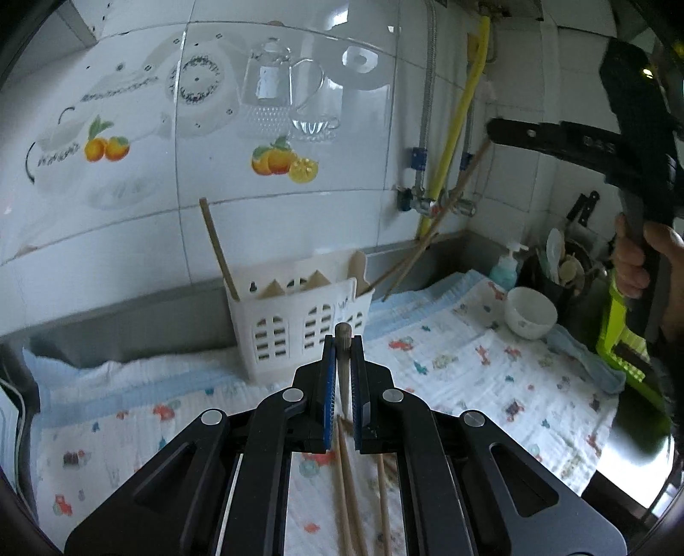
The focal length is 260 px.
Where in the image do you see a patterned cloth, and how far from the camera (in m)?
(492, 377), 0.356 m

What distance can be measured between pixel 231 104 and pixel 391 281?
0.419m

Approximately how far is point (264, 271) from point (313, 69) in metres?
0.288

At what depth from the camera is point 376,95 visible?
0.349 meters

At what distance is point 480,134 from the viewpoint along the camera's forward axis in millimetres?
521

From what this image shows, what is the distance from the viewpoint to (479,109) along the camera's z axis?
48.3 cm

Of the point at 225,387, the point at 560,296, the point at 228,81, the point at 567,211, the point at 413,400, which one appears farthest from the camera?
the point at 567,211

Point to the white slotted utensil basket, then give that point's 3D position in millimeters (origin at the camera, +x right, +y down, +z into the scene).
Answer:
(299,325), at (-53, 58, 306)

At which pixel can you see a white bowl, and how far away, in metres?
(530, 312), 0.469 metres

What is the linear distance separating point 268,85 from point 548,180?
27.54 inches

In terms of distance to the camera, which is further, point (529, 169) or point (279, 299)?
point (529, 169)

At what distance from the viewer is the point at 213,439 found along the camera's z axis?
5.5 cm

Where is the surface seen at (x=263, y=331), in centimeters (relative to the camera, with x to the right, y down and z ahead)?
(-9.1, 6.1, 28.3)

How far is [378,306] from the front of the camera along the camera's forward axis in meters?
0.511

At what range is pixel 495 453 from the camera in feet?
0.175

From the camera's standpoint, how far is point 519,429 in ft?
0.861

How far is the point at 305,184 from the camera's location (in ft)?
1.184

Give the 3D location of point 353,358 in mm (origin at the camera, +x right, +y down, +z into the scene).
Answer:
(4, 33, 104)

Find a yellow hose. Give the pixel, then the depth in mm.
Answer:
(460,111), 376 mm

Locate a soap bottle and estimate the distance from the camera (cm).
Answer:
[507, 267], 51.2 cm

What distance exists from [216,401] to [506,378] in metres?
0.437

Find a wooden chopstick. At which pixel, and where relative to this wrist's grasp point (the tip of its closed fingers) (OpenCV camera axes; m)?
(343,368), offset (0.000, 0.008, -0.013)

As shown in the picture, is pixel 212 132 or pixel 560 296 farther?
pixel 560 296
